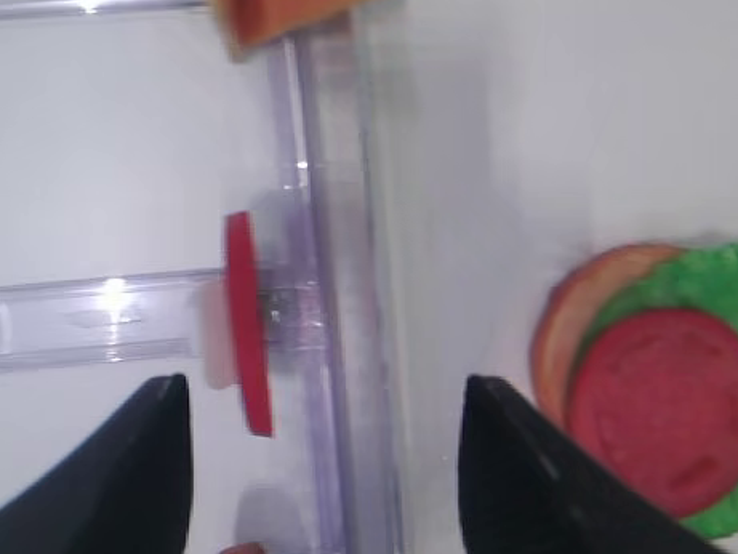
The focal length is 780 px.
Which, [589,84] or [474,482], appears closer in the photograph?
[474,482]

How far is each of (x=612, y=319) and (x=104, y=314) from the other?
204 millimetres

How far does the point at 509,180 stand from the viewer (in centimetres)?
32.7

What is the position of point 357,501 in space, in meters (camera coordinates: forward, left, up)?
(0.345, 0.005, -0.096)

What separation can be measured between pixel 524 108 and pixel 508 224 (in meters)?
0.048

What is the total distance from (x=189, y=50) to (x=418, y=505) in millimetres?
212

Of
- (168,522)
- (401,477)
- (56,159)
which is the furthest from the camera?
(401,477)

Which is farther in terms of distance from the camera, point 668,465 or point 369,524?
point 369,524

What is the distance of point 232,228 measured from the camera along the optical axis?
0.255 m

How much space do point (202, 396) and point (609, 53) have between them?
0.219 meters

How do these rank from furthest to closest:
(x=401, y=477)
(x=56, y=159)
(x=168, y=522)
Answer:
1. (x=401, y=477)
2. (x=56, y=159)
3. (x=168, y=522)

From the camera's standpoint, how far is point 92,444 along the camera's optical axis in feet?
0.308

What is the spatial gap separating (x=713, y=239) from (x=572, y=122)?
0.257 feet

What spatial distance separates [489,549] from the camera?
0.352ft

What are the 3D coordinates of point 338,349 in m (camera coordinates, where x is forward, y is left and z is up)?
(0.331, 0.013, -0.030)

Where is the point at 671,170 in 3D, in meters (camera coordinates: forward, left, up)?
(0.333, -0.125, 0.045)

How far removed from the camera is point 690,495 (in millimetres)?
321

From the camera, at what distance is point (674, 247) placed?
329 millimetres

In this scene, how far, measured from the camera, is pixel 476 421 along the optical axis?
11.1 cm

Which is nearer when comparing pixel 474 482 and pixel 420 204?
pixel 474 482

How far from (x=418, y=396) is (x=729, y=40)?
193 millimetres

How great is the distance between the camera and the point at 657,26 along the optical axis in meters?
0.322

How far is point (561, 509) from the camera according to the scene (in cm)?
8.3
